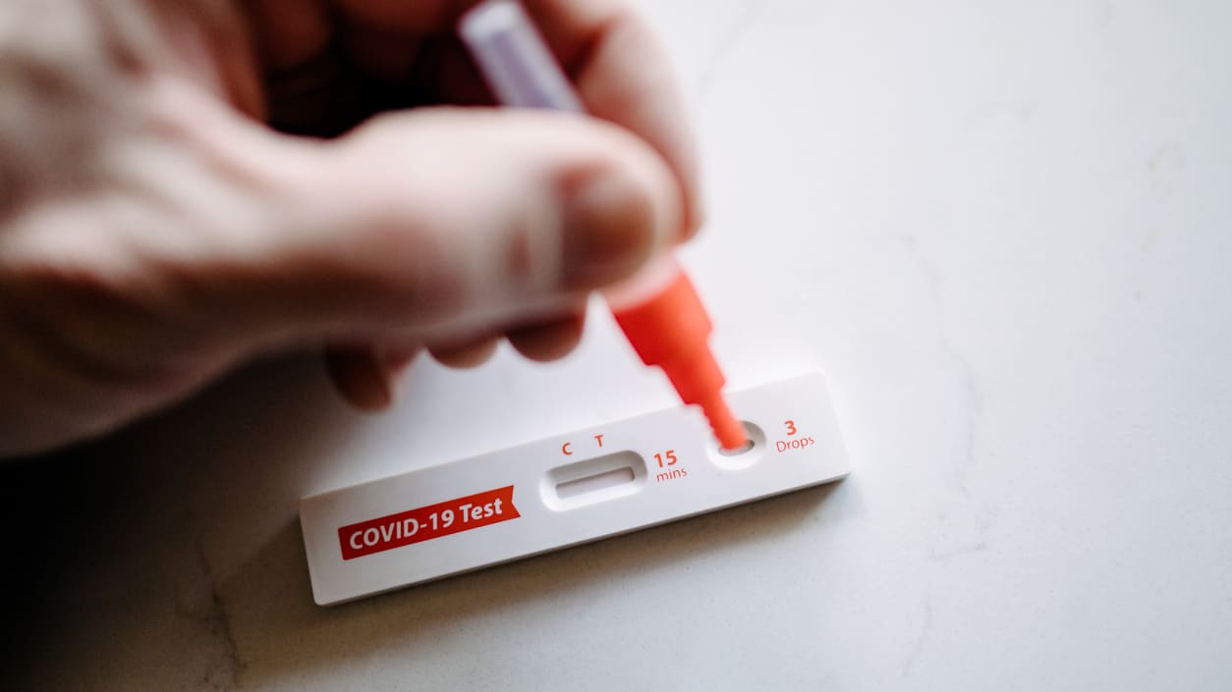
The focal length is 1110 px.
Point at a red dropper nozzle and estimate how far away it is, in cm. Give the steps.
Position in the image: (683, 352)
Edge pixels: (651, 296), (738, 449)
Apparent size = sqrt((738 - 651)**2 + (449 - 296)**2) = 176 px
Actual size ~ 1.9 cm
Depth = focal length * actual size / apparent size = 1110 * 1.9 / 176 = 12.0 cm
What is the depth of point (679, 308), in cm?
11.8
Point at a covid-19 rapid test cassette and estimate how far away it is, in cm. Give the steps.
Position in the image: (566, 492)
Edge pixels: (307, 551), (835, 425)
Apparent size = sqrt((835 - 307)**2 + (551 - 425)**2) = 543 px
Actual size ~ 7.2 cm
Depth = focal length * actual size / apparent size = 1110 * 7.2 / 543 = 14.7 cm
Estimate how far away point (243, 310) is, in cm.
8.5
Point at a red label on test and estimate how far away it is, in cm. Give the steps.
Position in the image: (427, 522)
Edge pixels: (339, 543), (513, 502)
Apparent size = sqrt((513 - 339)**2 + (543 - 502)**2) = 179 px
Actual size ~ 2.4 cm
Depth = focal length * actual size / apparent size = 1110 * 2.4 / 179 = 14.9 cm
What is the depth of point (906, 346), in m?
0.15
